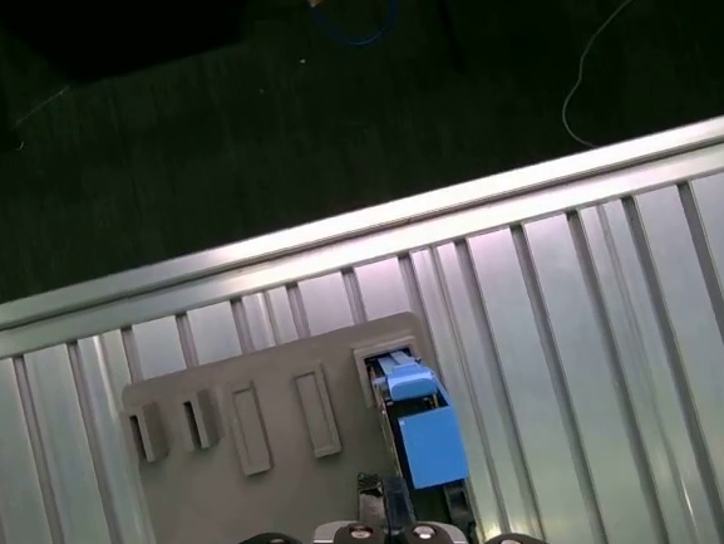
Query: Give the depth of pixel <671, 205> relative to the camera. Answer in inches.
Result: 13.6 inches
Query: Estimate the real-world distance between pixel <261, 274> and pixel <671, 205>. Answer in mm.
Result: 286 millimetres
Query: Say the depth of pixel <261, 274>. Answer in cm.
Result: 33.9 centimetres
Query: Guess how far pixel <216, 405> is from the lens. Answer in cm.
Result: 32.0 centimetres
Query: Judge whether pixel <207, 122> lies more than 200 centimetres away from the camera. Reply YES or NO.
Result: NO
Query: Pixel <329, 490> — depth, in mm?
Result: 320 millimetres
